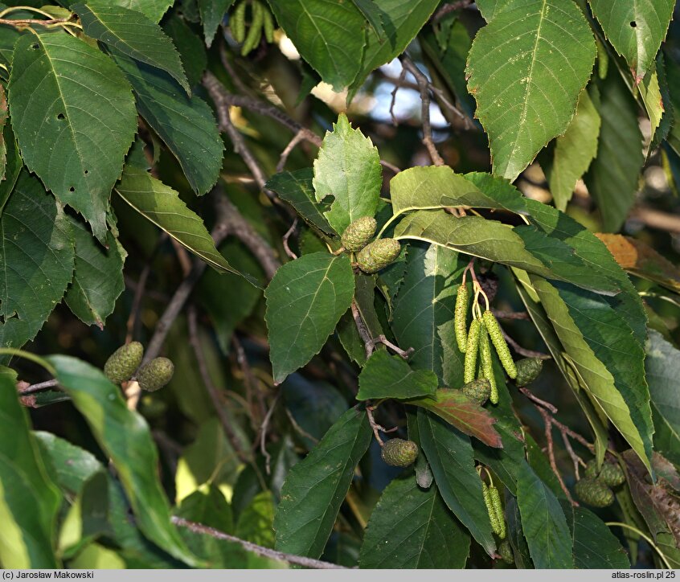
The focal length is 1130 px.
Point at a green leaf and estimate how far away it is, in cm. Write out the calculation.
Pixel: (70, 124)
Endpoints: (47, 34), (104, 239)
Span in the image = sqrt((104 - 47)^2 + (239 - 34)^2) = 213 px
True span ≈ 9.2 cm
Depth = focal length * true span / span in the image = 1130 * 9.2 / 213 = 48.8 cm
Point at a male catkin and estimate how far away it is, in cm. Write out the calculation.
Pixel: (487, 363)
Endpoints: (481, 325), (494, 403)
Span in the image = sqrt((494 - 481)^2 + (403 - 325)^2) = 79 px
True span ≈ 3.6 cm
Depth = focal length * true span / span in the image = 1130 * 3.6 / 79 = 51.5 cm
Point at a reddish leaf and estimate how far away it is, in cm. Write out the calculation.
Pixel: (463, 415)
Endpoints: (409, 400), (502, 443)
Span in the image = sqrt((502 - 409)^2 + (443 - 400)^2) = 102 px
True span ≈ 4.2 cm
Depth = focal length * true span / span in the image = 1130 * 4.2 / 102 = 46.5 cm
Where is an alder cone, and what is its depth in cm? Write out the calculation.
Pixel: (378, 255)
Endpoints: (358, 265), (399, 243)
Span in the image = sqrt((399 - 358)^2 + (265 - 243)^2) = 47 px
True span ≈ 2.0 cm
Depth = focal length * true span / span in the image = 1130 * 2.0 / 47 = 48.1 cm
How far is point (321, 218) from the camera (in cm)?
51.3
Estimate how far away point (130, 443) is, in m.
0.368
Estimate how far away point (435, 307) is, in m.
0.528
